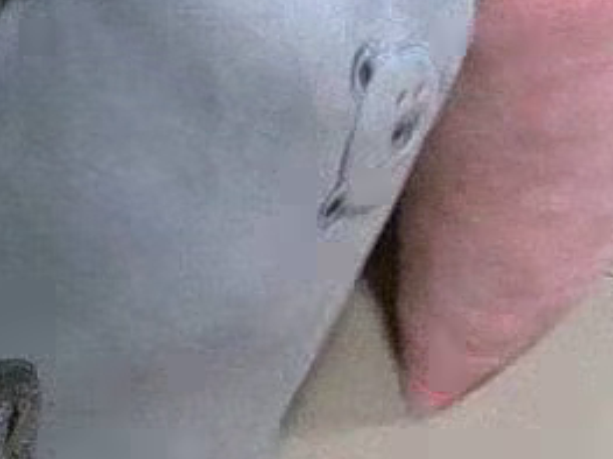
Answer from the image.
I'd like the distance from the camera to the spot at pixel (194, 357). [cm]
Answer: 39.8 cm
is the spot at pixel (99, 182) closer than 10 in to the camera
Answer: no
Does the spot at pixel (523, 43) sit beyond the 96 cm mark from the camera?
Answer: no
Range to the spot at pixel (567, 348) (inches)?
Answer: 27.6 in
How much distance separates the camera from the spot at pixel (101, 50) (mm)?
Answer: 323 mm
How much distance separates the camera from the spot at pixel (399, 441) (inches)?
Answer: 25.2 in
